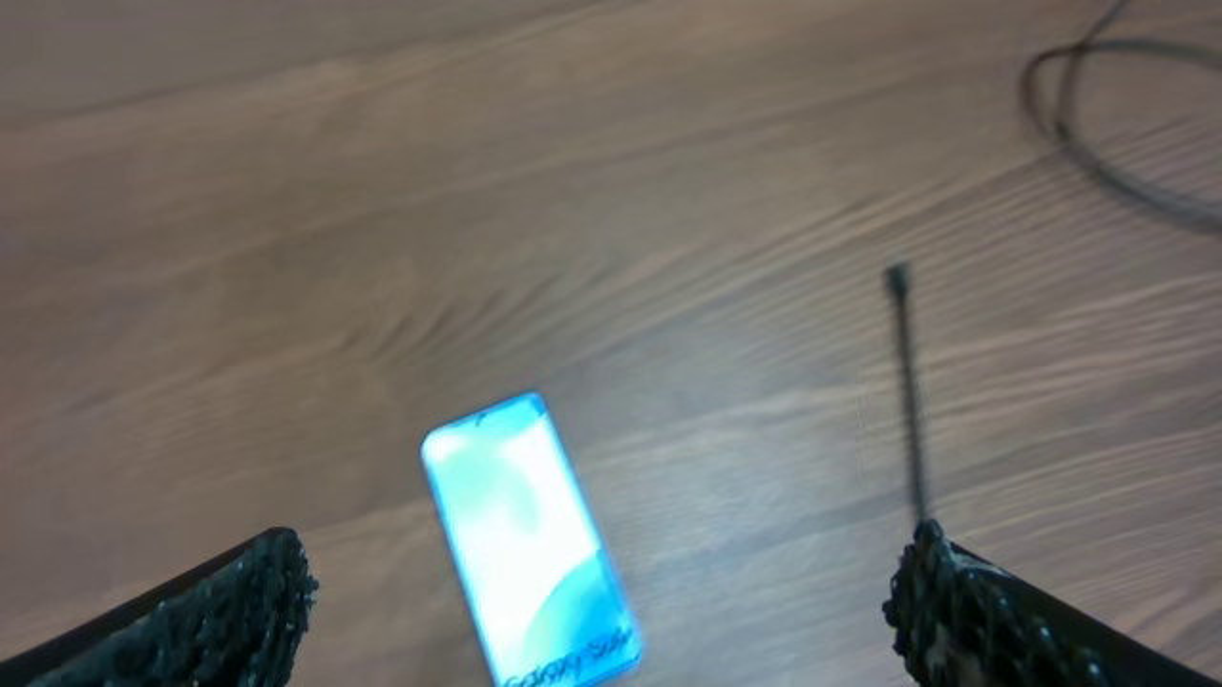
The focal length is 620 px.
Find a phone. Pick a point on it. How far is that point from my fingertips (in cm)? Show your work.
Where the fingertips would meet: at (605, 564), depth ≈ 9.5 cm
Phone: at (558, 628), depth ≈ 31.8 cm
Forward = object depth - fingertip depth = 31.8 - 9.5 = 22.3 cm
Right of the fingertips ≈ -2.6 cm
Down from the fingertips ≈ 11.2 cm
Straight-line distance = √(forward² + right² + down²) = √(22.3² + (-2.6)² + 11.2²) = 25.1 cm
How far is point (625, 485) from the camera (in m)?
0.36
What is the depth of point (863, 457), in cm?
36.2
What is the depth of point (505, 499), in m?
0.35
